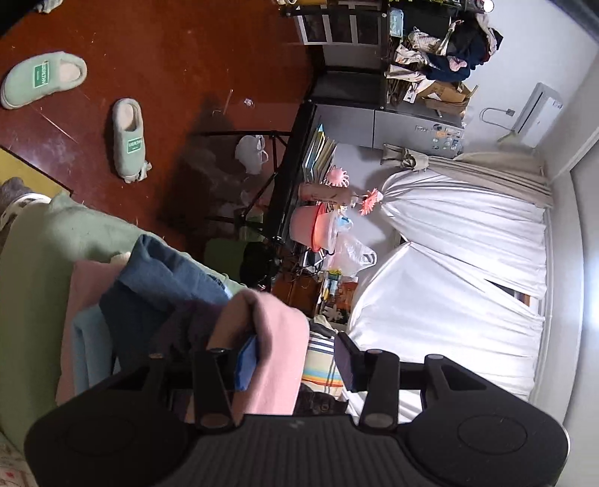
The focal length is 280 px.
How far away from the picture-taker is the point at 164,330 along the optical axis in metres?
0.18

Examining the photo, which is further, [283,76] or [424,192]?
[424,192]

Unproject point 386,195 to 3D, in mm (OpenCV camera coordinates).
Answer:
(770, -673, 2270)

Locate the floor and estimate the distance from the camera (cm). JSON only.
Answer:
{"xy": [187, 56], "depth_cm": 78.8}

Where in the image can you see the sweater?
(273,337)

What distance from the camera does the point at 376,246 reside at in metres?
2.33

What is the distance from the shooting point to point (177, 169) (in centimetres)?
97.2

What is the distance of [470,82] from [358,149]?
1.31 meters

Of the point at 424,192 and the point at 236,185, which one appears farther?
the point at 424,192

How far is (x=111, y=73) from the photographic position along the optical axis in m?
0.53

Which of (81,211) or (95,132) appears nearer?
(81,211)

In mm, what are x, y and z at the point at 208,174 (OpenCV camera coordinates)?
(-403, -450, 1170)

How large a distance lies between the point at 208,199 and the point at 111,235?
0.99 meters

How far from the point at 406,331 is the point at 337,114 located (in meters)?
1.90

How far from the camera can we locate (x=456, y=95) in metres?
1.62

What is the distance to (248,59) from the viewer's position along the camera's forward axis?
1163 millimetres

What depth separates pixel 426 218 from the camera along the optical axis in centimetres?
215.8

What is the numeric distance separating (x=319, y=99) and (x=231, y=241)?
166.4 cm

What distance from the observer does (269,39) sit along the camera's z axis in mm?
1277
